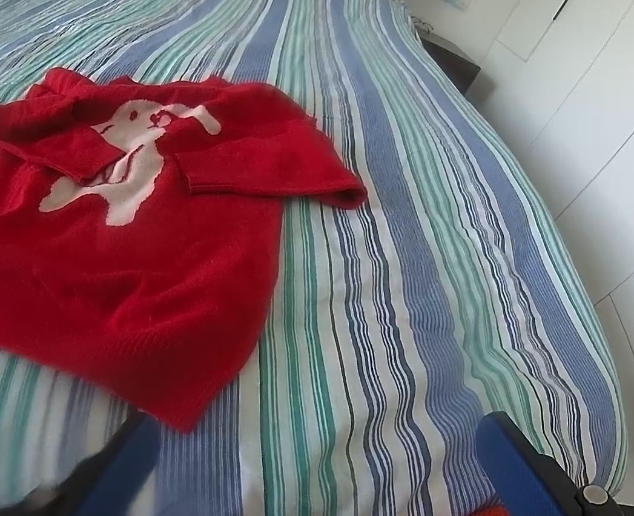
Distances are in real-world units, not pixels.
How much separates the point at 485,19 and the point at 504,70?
0.35 m

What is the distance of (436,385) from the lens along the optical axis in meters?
0.29

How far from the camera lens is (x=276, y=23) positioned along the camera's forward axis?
87.2 centimetres

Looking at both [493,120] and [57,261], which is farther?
[493,120]

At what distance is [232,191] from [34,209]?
199mm

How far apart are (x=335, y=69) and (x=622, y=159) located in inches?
41.56

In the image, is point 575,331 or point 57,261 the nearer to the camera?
point 57,261

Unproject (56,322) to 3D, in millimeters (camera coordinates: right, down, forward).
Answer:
(-184, 40, 213)

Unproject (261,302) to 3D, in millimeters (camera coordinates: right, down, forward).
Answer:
(-44, 35, 292)

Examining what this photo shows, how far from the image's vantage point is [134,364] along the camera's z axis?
0.22 m

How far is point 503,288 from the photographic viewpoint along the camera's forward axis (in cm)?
40.8

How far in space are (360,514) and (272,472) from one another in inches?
2.68

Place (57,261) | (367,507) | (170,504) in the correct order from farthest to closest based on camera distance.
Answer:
1. (57,261)
2. (367,507)
3. (170,504)

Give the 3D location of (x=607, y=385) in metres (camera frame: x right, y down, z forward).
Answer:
(0.360, 0.144, 0.336)

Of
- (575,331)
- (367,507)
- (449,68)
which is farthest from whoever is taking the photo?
(449,68)

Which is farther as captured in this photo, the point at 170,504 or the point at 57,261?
the point at 57,261

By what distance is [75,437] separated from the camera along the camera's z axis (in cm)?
17.6

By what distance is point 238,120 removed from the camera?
1.438 ft

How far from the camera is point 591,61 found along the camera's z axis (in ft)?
3.54

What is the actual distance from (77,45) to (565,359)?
0.92m

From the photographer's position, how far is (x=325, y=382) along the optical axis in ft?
0.87

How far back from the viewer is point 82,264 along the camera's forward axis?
250 millimetres

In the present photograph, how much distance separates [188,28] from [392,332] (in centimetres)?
78.2
